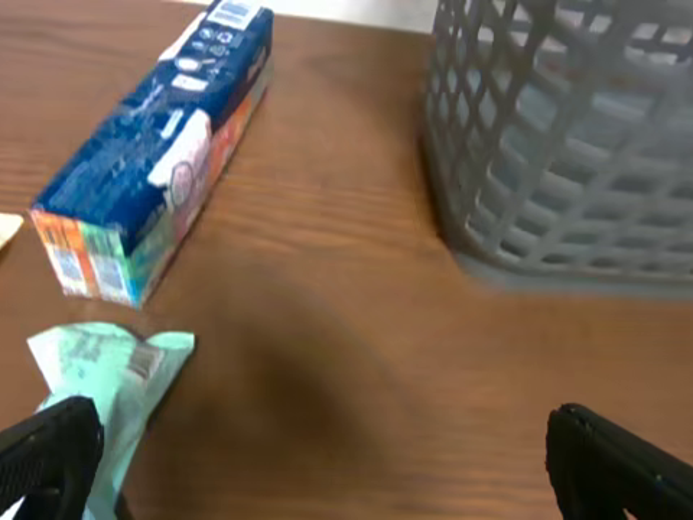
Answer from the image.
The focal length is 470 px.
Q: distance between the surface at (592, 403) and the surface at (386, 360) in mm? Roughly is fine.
134mm
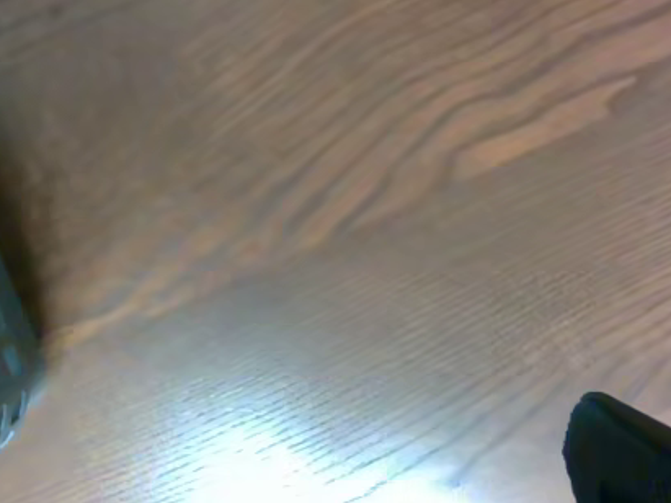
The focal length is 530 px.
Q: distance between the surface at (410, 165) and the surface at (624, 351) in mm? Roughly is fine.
174mm
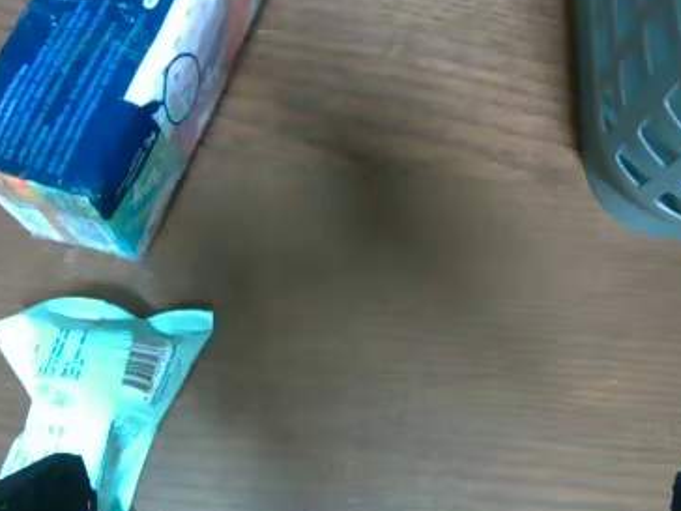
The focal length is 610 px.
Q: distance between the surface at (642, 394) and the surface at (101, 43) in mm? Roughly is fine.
269mm
